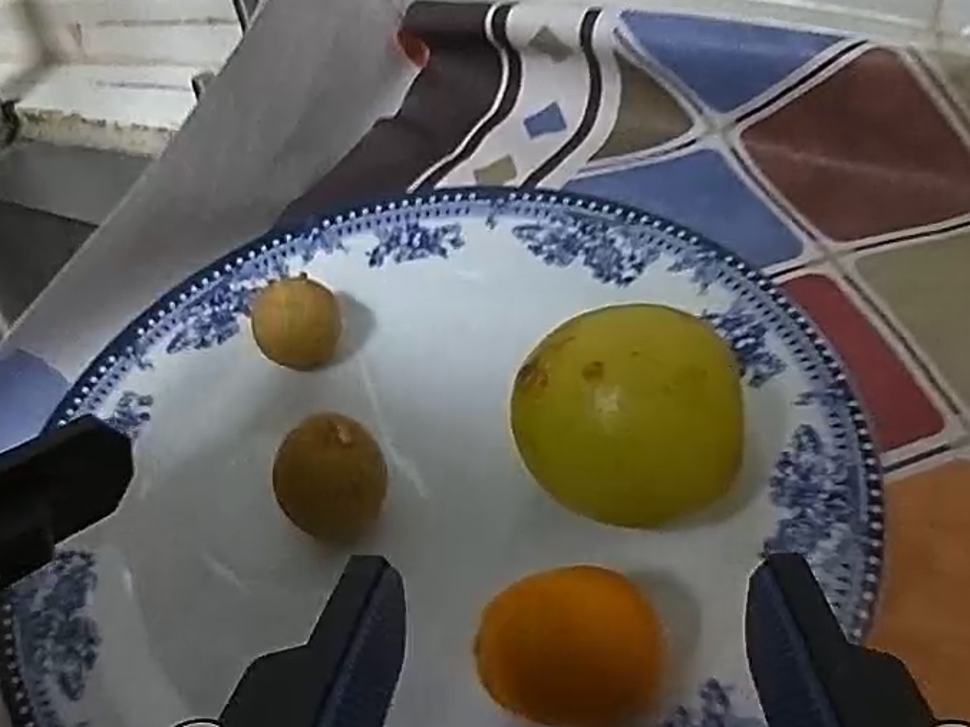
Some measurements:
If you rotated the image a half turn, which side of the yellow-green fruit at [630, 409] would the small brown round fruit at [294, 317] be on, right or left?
Right
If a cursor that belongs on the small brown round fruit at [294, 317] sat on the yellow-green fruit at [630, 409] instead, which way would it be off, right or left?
Right
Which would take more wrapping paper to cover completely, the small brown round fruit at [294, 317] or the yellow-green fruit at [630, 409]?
The yellow-green fruit
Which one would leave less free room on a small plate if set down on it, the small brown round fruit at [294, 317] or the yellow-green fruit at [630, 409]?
The yellow-green fruit
